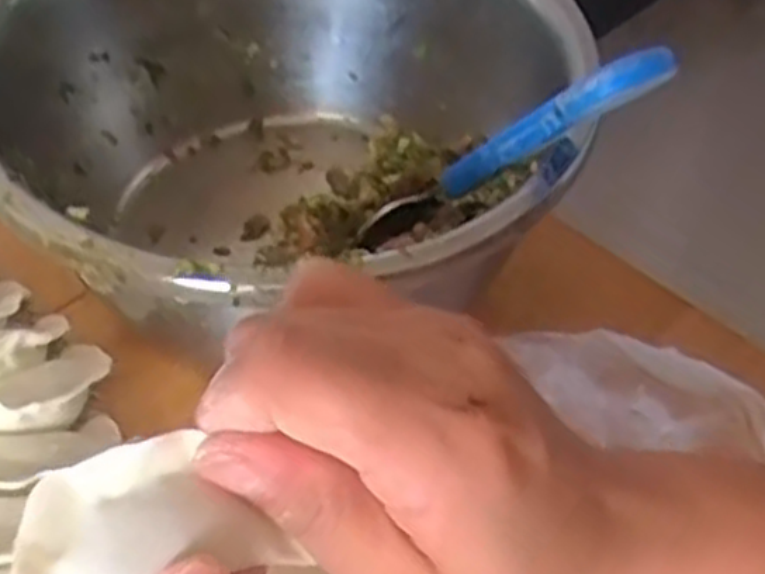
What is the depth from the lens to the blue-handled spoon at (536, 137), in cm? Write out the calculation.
Edges: (357, 235), (671, 53)
Actual size across the line of sight ≈ 12.0 cm
Size in the image = sqrt((671 - 357)^2 + (235 - 53)^2) = 363 px
Focal length ≈ 1010 px
Depth = focal length * actual size / size in the image = 1010 * 12.0 / 363 = 33.4 cm
